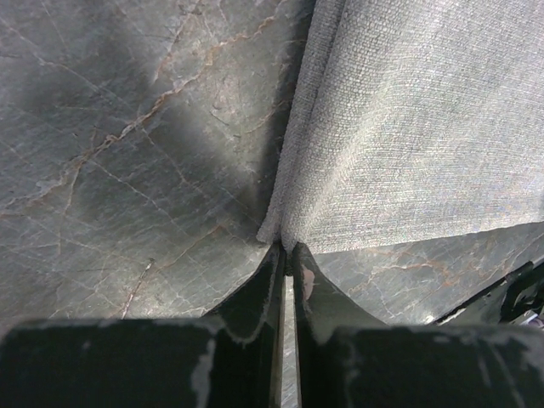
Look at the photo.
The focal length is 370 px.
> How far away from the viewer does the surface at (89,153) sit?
10.5 cm.
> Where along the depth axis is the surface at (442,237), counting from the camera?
19.9 cm.
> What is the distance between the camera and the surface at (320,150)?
12.8 cm.
